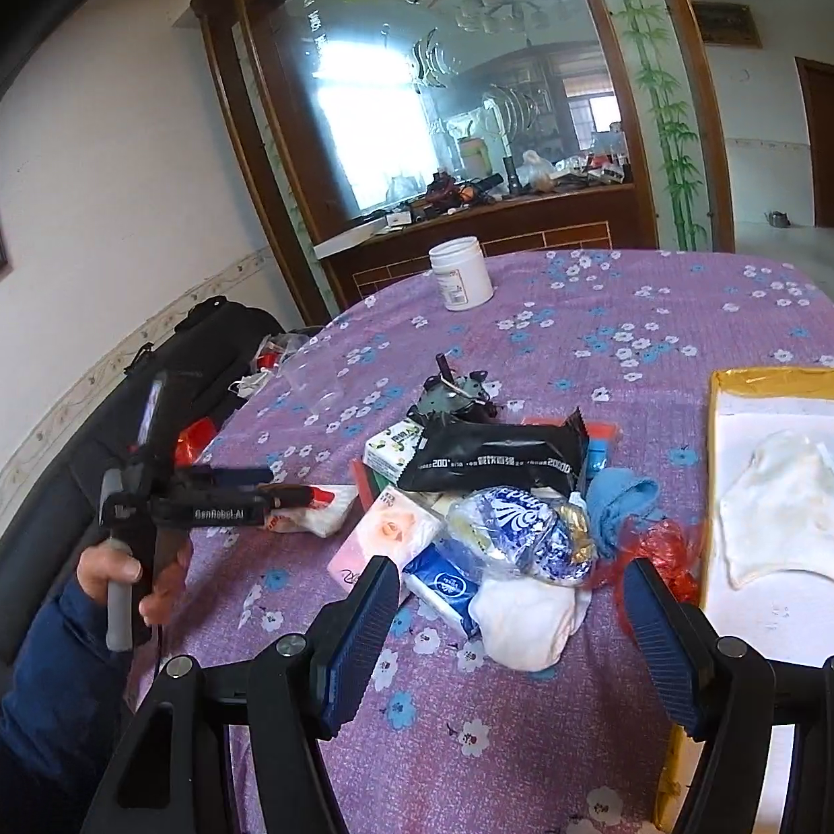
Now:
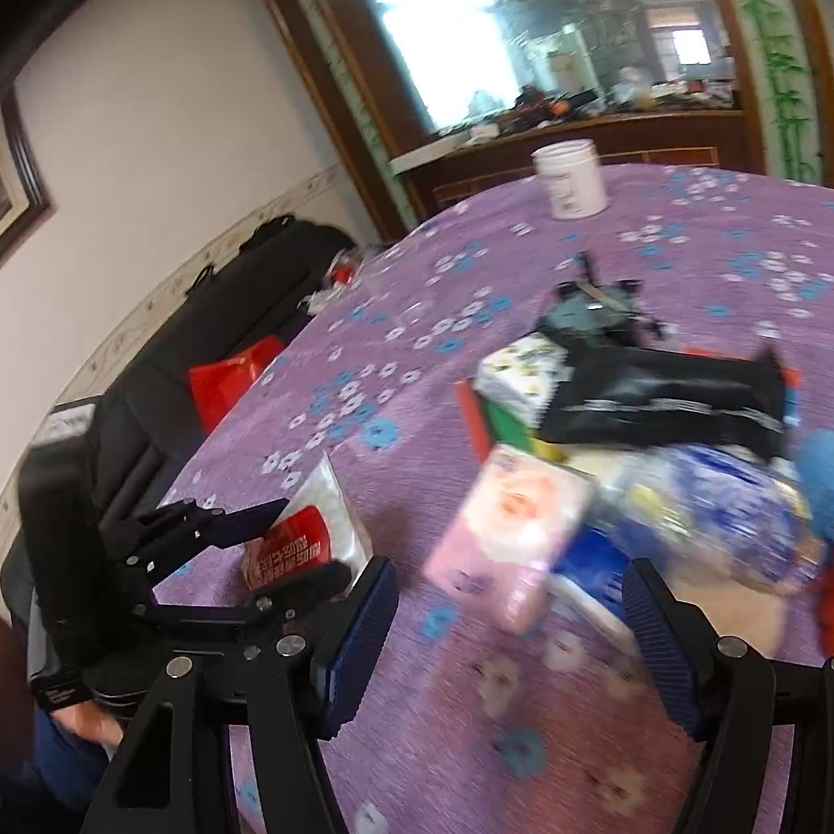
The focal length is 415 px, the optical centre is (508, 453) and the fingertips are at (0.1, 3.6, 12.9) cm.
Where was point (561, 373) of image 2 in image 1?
[419, 446]
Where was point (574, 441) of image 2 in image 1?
[425, 490]
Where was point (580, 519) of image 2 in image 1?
[429, 541]
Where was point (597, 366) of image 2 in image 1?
[443, 438]
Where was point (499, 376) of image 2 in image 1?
[377, 452]
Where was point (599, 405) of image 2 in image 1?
[439, 463]
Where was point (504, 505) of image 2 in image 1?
[382, 529]
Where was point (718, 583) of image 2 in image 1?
[518, 579]
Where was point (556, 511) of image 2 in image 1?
[412, 537]
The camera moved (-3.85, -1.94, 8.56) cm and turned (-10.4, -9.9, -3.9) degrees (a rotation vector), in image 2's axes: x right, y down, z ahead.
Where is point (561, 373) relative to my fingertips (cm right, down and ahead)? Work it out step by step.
In image 1: (419, 446)
Lens distortion: small
Corrected for the turn = (419, 446) rotated by (10.4, 9.9, 3.9) degrees = (494, 367)
Shift in x = 494 - 561 = -67 px
Pixels from centre = 494 - 508 = -14 px
Depth = (focal length * move right - pixels from centre * move ahead) / shift = (415 * (-3.85) - (-14) * 8.56) / (-67) = (-1597.75 - (-119.84)) / (-67) = -1477.91 / (-67) = 22.1 cm
Right of the camera = (x - centre x) * depth / focal length = (561 - 508) * 22.1 / 415 = 2.8 cm
Down from the camera = (y - centre y) * depth / focal length = (373 - 453) * 22.1 / 415 = -4.3 cm
Offset = (right, down, depth) - fingertips = (2.8, -4.3, 22.1) - (0.1, 3.6, 12.9) = (2.7, -7.9, 9.2) cm
Would closing now pinch that exact spot? no
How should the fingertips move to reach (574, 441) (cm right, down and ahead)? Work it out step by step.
In image 1: (425, 490)
Lens distortion: small
Corrected for the turn = (425, 490) rotated by (10.4, 9.9, 3.9) degrees = (498, 411)
Shift in x = 498 - 574 = -76 px
Pixels from centre = 498 - 508 = -10 px
Depth = (focal length * move right - pixels from centre * move ahead) / shift = (415 * (-3.85) - (-10) * 8.56) / (-76) = (-1597.75 - (-85.6)) / (-76) = -1512.15 / (-76) = 19.9 cm
Right of the camera = (x - centre x) * depth / focal length = (574 - 508) * 19.9 / 415 = 3.2 cm
Down from the camera = (y - centre y) * depth / focal length = (441 - 453) * 19.9 / 415 = -0.6 cm
Offset = (right, down, depth) - fingertips = (3.2, -0.6, 19.9) - (0.1, 3.6, 12.9) = (3.1, -4.2, 7.0) cm
Would closing now pinch that exact spot? no
